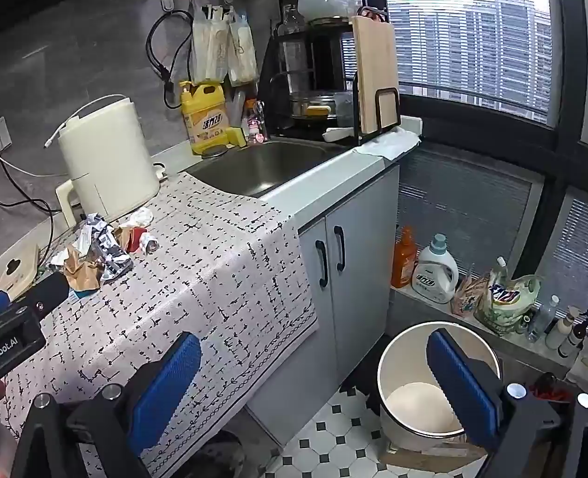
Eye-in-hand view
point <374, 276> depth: 0.860 metres
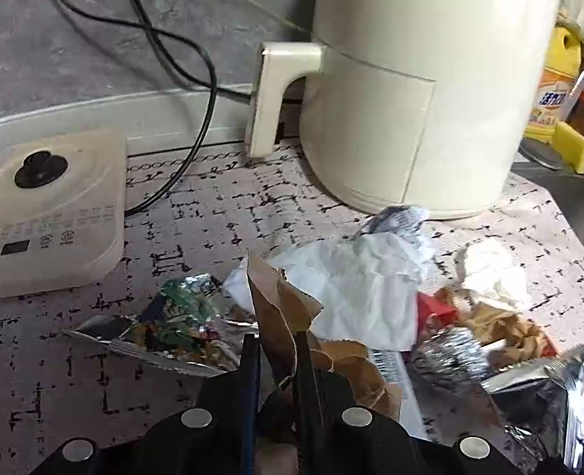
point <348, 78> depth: 0.283 metres
